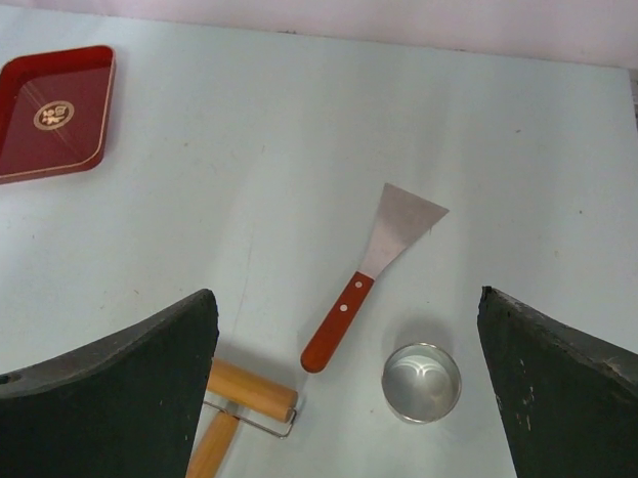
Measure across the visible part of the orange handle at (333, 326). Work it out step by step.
Physical size ≈ 11.4 cm
Endpoints: (307, 371), (365, 274)
Size in the image = sqrt((365 - 307)^2 + (371 - 274)^2) = 113 px
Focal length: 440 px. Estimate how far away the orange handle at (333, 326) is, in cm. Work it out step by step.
Depth = focal length * physical size / size in the image = 440 * 11.4 / 113 = 44.4 cm
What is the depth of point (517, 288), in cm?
46.3
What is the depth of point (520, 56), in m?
0.64
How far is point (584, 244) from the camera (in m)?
0.48
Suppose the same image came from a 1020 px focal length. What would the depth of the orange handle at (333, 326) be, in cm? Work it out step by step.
Depth = focal length * physical size / size in the image = 1020 * 11.4 / 113 = 102.9 cm
